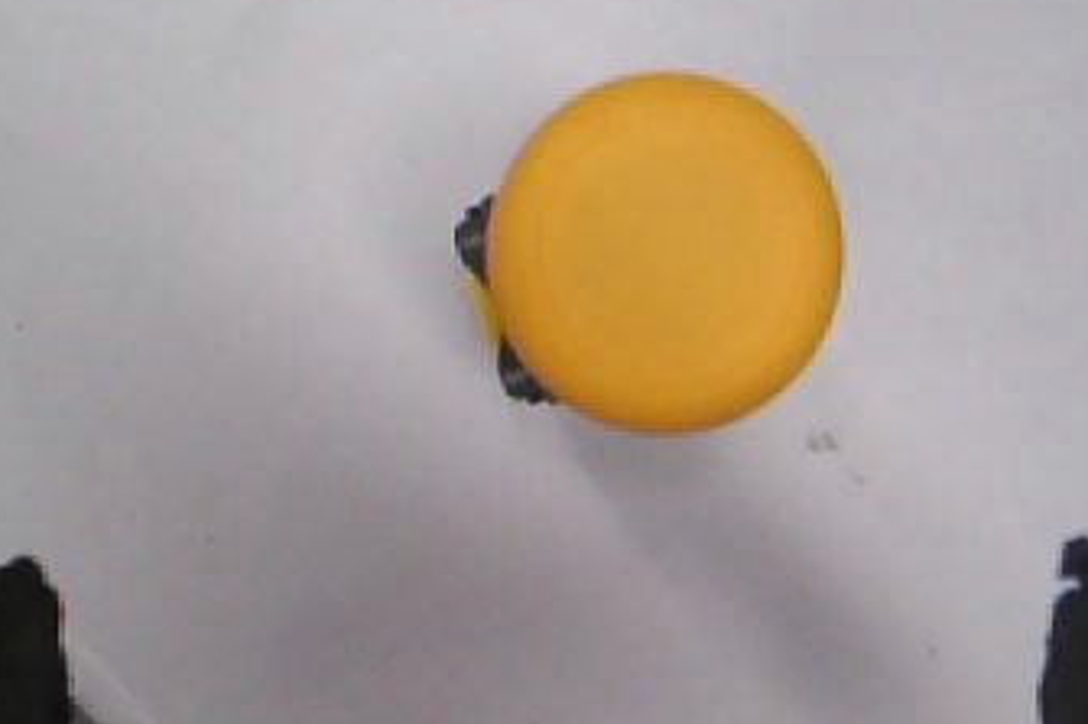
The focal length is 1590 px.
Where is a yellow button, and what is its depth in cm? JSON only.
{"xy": [664, 238], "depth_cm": 16.7}
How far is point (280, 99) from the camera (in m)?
0.241
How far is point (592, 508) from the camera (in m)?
0.243
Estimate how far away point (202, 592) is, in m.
0.239
